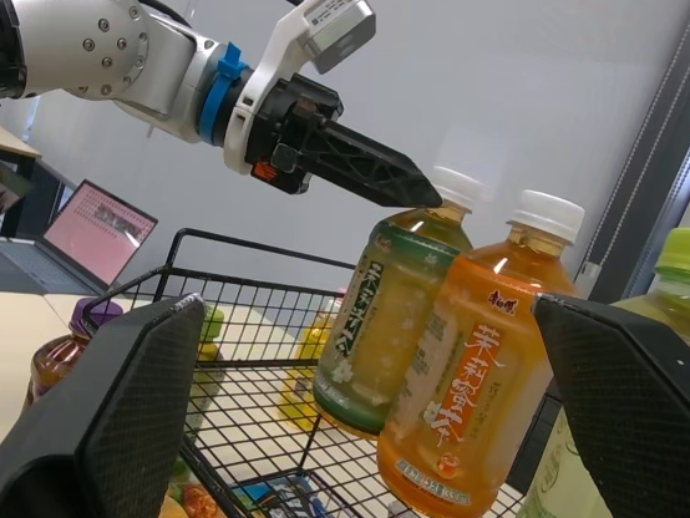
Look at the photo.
Question: If I'm looking through this camera, how far away is the laptop at pixel <102, 229>?
Answer: Roughly 114.3 cm from the viewpoint.

Question: How far away does the spot at pixel <465, 240> sit from the point where this was shot?
Answer: 26.1 cm from the camera.

Question: Depth reading at the spot at pixel <274, 468>?
Answer: It's roughly 48.2 cm from the lens.

Question: Need to know the nearer one: the spot at pixel <369, 414> or the spot at pixel <472, 316>.
Answer: I'd say the spot at pixel <472, 316>.

Question: Work out how far the spot at pixel <600, 191> is from the camera's viewpoint.
Answer: About 73.9 cm.

Question: distance camera the spot at pixel <284, 137>
Answer: Approximately 25.2 cm.

Question: What's the depth of the spot at pixel <420, 265> in this frame?
Answer: 24.7 cm or so.

